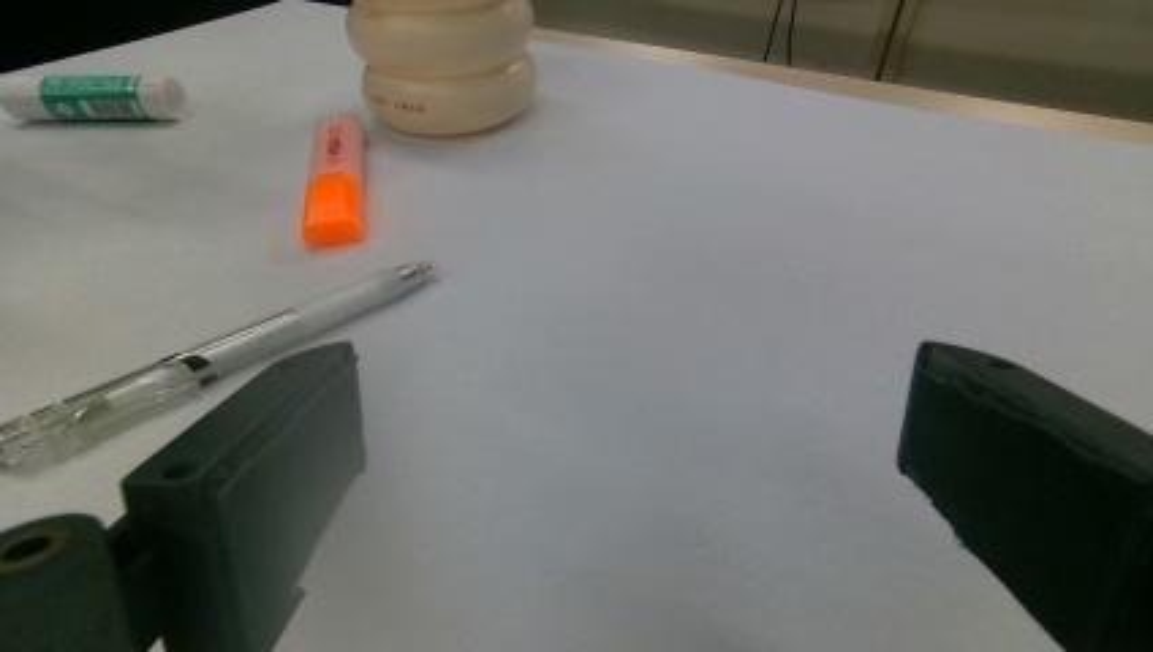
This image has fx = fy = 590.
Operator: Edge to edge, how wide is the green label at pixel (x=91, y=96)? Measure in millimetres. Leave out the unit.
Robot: 25
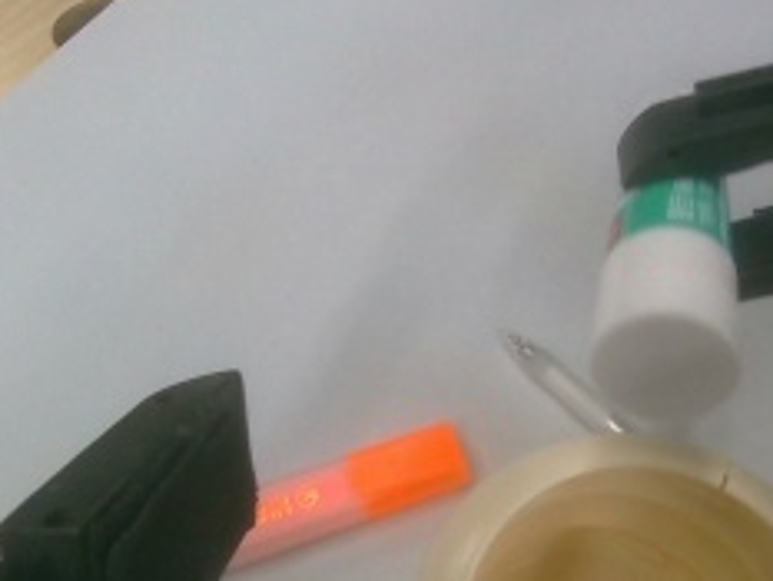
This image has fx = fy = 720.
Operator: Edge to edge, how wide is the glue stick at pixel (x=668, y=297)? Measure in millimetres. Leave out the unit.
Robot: 29
